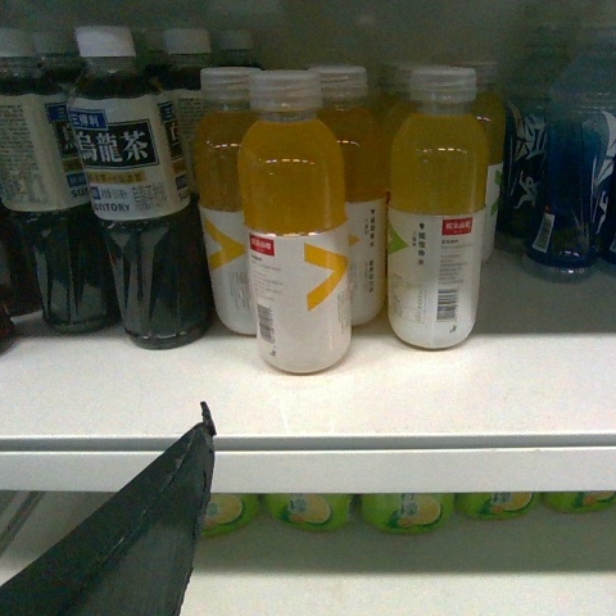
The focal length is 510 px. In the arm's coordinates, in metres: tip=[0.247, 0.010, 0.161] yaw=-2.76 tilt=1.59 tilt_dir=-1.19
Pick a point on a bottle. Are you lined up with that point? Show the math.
Bottle: pixel (125, 122)
Where the gripper would land if it went straight down: below the picture
Offset right in the picture ~ -0.162 m
Offset up in the picture ~ 0.243 m
Picture right, in the arm's axes = (cos(yaw), sin(yaw)) = (cos(-2.76), sin(-2.76)) = (-0.928, -0.372)
Picture up, in the arm's axes = (-sin(yaw), cos(yaw)) = (0.372, -0.928)
Move = offset right * picture right + offset up * picture up = -0.162 * (-0.928, -0.372) + 0.243 * (0.372, -0.928) = (0.241, -0.165) m
New position = tip + move = (0.247, 0.010) + (0.241, -0.165) = (0.488, -0.155) m
Length of the move = sqrt(0.241**2 + (-0.165)**2) = 0.292 m
Lined up (within 0.02 m)? 0.292 >= 0.02, so no
